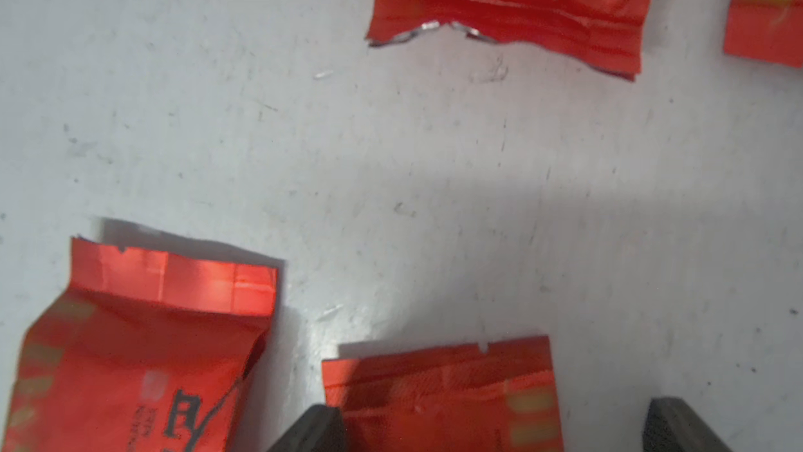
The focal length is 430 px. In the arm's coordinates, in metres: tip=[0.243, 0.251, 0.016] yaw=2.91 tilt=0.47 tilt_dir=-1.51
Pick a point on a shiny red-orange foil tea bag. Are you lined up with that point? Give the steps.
Shiny red-orange foil tea bag: pixel (444, 450)
Spot straight below the gripper: (456, 411)
Offset right in the picture ~ -0.001 m
Offset up in the picture ~ -0.003 m
Picture right, in the arm's axes = (cos(yaw), sin(yaw)) = (cos(2.91), sin(2.91)) = (-0.973, 0.230)
Picture up, in the arm's axes = (-sin(yaw), cos(yaw)) = (-0.230, -0.973)
Move = offset right * picture right + offset up * picture up = -0.001 * (-0.973, 0.230) + (-0.003) * (-0.230, -0.973) = (0.002, 0.003) m
Goal = tip + move = (0.243, 0.251) + (0.002, 0.003) = (0.245, 0.254) m
Length of the move = sqrt(0.002**2 + 0.003**2) = 0.004 m
Lined up (within 0.02 m)? 0.004 < 0.02, so yes
